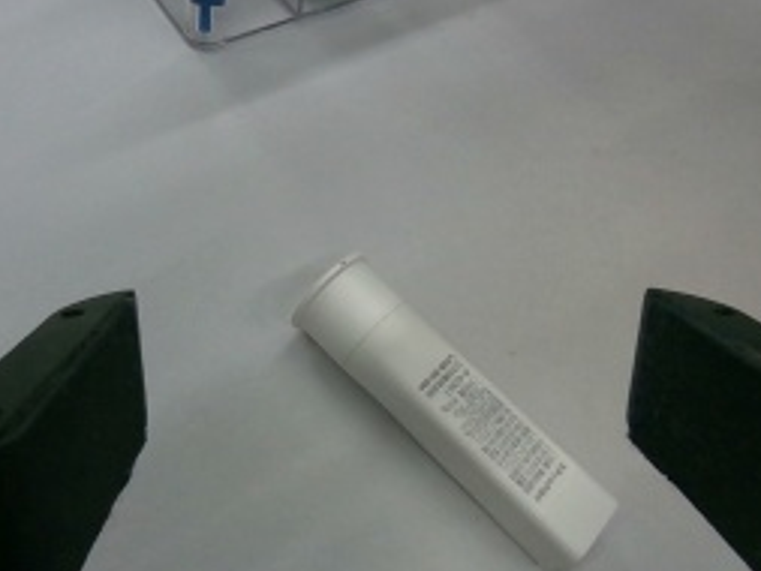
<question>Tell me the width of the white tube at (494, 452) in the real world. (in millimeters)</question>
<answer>About 22 mm.</answer>
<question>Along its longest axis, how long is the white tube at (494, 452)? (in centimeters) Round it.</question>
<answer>I'd say 9 cm.</answer>
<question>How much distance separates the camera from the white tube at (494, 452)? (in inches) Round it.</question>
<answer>About 6 in.</answer>
